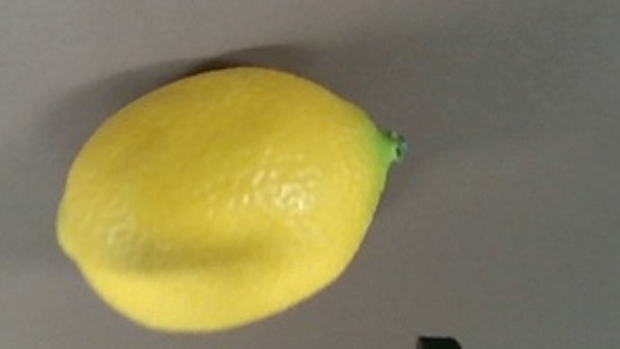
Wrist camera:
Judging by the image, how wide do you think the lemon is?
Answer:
Edge to edge, the lemon spans 7.2cm.
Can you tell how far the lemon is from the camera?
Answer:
The lemon lies at roughly 18.8cm from the camera.
